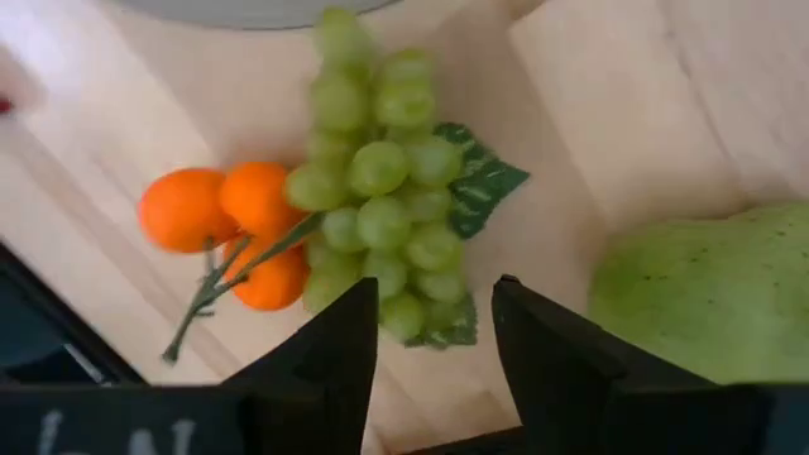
If a wiper moved leftward across the whole photo, which would it pass later, the oranges or the green grapes near x=378, y=190?
Answer: the oranges
If the oranges tows the green grapes near x=378, y=190 behind it, which way is the pair heading in the image, left or right?
Answer: left
If this photo were turned upside down, which would then appear higher in it: the oranges or the pear?
Answer: the pear
To set a cup down right next to the pear, which side of the image should it go on, right or left?
Answer: right
